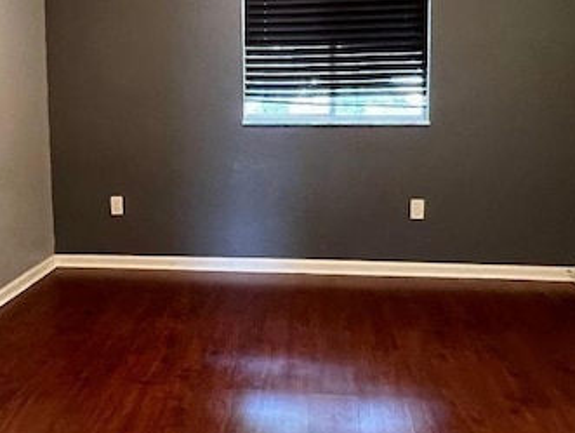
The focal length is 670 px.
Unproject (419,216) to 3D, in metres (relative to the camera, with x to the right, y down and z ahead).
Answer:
(0.75, -0.01, 4.00)

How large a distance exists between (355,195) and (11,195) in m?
1.94

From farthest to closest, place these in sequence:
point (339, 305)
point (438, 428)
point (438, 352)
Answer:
point (339, 305), point (438, 352), point (438, 428)

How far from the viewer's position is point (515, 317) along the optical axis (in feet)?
11.2

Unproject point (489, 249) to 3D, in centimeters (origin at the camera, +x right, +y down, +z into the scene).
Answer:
(114, 18, 403)

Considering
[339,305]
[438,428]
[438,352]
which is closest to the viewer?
[438,428]

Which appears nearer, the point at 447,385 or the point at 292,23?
the point at 447,385

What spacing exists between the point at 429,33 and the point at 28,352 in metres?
2.66

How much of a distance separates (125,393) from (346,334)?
1.07 metres

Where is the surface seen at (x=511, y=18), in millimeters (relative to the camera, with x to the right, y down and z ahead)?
(1219, -1089, 3737)

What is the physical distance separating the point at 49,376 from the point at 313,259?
1840 millimetres

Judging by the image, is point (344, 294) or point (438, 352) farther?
point (344, 294)

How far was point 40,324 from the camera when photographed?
3.17 m

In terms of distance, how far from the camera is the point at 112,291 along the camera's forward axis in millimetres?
3688

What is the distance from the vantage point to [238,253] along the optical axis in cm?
409

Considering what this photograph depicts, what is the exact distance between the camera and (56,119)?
13.0ft

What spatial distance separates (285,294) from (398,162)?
1011 mm

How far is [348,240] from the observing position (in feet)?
13.3

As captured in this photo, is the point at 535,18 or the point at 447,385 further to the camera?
the point at 535,18

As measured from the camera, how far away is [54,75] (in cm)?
391

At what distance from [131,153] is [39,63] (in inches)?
30.0

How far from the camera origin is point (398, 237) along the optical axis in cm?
404

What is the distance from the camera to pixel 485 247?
13.2 feet
